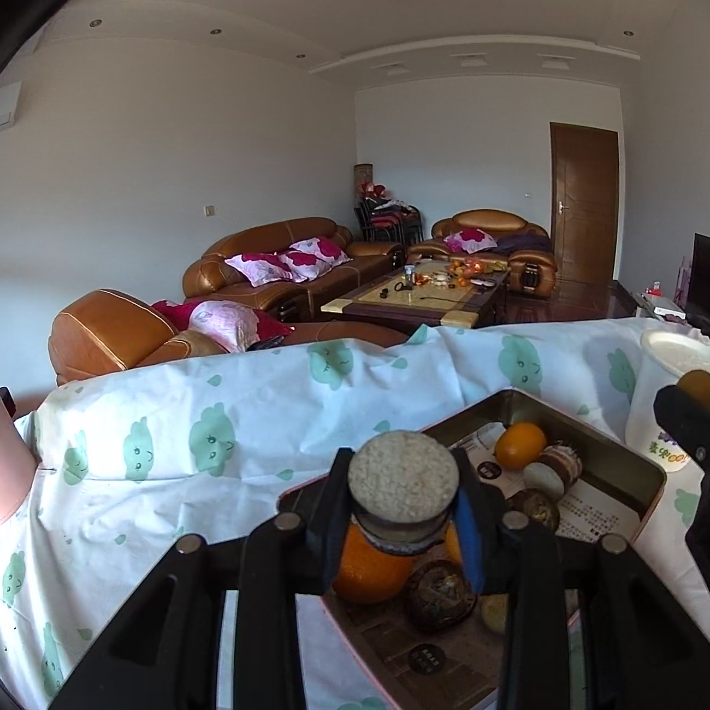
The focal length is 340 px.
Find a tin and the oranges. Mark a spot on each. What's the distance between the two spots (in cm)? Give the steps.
Tin: pixel (617, 465), depth ≈ 19.1 cm
Oranges: pixel (519, 445), depth ≈ 22.4 cm
Gap in the image plane ≈ 6.9 cm
Depth gap = 22.4 - 19.1 = 3.3 cm
Distance = sqrt(gap in the image plane^2 + depth gap^2) = sqrt(6.9^2 + 3.3^2) = 7.6 cm
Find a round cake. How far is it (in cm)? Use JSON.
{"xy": [403, 483], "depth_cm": 9.3}
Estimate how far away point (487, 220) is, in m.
3.497
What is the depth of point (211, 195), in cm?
218.8
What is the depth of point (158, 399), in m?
0.258
